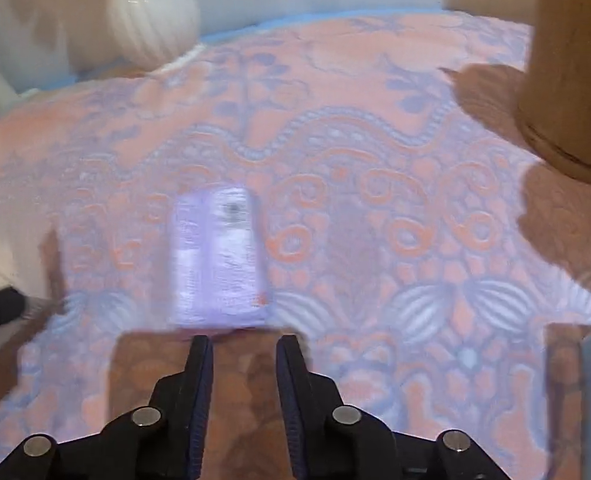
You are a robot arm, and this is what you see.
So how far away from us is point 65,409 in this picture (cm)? 14.8 centimeters
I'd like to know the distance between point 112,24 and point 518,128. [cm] 34.5 centimeters
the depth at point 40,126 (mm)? 313 millimeters
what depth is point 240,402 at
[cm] 14.3 centimeters
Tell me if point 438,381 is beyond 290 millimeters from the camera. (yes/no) no
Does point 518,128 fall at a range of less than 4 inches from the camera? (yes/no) no
